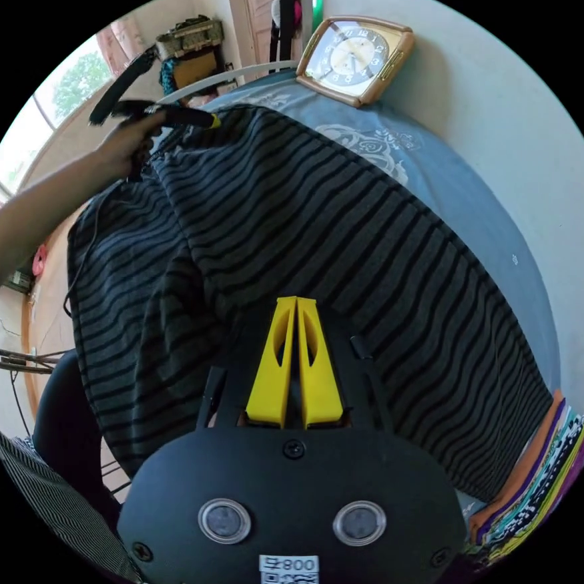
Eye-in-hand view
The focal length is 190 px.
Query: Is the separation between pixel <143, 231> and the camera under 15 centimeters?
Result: no
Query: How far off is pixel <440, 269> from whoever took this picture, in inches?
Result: Looks like 7.9 inches.
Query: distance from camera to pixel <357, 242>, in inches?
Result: The camera is 8.5 inches from pixel <357, 242>.
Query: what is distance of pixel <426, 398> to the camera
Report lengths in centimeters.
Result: Depth: 16.5 centimeters.
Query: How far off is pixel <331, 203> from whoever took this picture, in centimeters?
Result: The depth is 23.1 centimeters.
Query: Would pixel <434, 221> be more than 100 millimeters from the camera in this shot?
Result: yes
